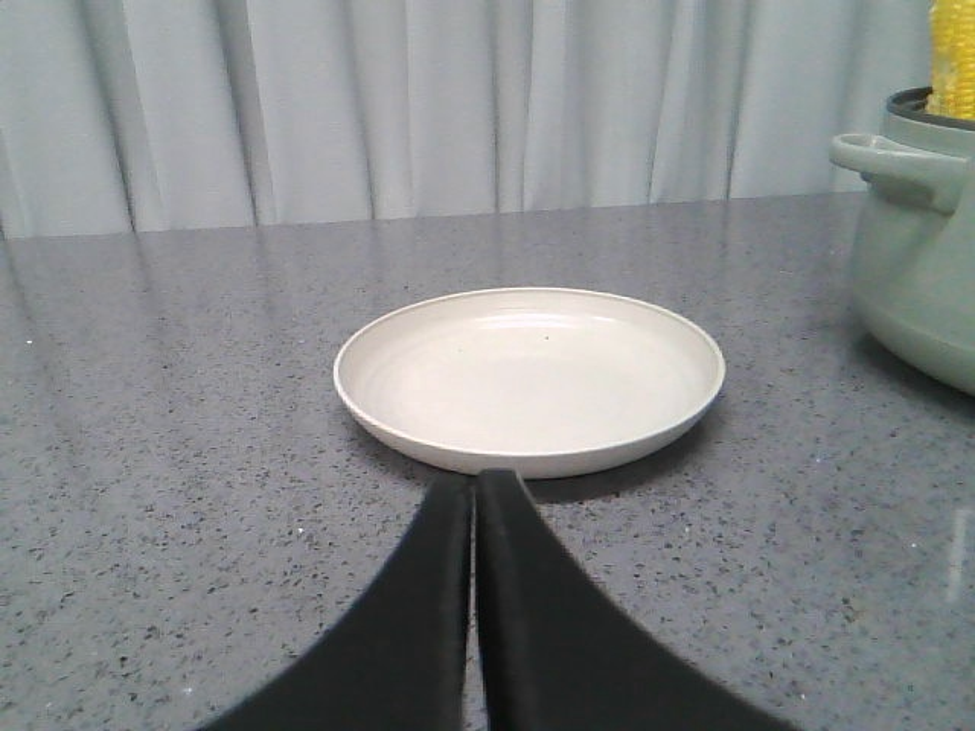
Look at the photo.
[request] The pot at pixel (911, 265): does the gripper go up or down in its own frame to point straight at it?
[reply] You'd move down.
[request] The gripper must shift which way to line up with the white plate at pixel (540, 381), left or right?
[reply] The answer is right.
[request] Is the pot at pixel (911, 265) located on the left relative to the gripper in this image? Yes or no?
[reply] no
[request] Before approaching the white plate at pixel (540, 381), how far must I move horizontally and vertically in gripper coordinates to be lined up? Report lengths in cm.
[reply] Move the gripper 4.3cm right and 10.2cm down.
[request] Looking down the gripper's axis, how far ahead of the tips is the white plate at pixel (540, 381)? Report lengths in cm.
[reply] Still 26.9cm.
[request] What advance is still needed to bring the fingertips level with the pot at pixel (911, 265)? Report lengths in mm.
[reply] Around 250mm forward.
